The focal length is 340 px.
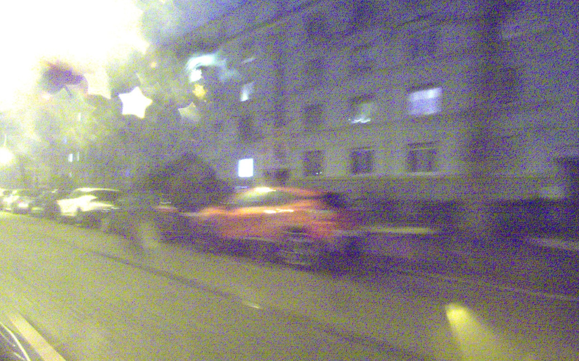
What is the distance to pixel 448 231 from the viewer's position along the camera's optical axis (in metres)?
9.66

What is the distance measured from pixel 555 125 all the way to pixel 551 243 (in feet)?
27.5

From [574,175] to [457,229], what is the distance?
8.72m

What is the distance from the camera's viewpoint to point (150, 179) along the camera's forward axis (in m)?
28.3

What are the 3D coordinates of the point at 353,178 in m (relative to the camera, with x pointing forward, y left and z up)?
(20.22, -3.83, 0.11)

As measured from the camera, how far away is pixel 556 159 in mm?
14145

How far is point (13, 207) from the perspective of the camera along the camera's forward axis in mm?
20331

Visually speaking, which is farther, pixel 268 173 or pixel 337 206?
pixel 268 173

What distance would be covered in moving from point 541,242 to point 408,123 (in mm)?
10753

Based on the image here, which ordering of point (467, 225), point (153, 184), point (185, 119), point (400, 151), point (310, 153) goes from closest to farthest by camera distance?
point (467, 225) → point (400, 151) → point (310, 153) → point (153, 184) → point (185, 119)

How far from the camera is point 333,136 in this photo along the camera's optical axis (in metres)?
21.4

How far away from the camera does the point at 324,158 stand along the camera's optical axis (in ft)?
71.5

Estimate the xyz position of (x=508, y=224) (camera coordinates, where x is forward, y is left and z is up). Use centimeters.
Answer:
(910, -586, -114)

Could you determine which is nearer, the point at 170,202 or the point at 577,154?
the point at 170,202

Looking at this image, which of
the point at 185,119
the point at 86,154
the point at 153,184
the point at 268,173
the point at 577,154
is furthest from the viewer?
the point at 86,154

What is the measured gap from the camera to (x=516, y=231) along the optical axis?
8924 millimetres

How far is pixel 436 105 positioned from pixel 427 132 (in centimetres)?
146

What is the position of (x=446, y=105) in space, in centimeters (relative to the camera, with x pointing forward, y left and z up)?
(1702, -785, 368)

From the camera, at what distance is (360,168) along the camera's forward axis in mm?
20504

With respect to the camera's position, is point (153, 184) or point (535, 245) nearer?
point (535, 245)

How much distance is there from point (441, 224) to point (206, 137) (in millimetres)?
23918

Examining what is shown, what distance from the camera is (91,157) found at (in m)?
48.5

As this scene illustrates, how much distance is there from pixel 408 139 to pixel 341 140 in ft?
13.8
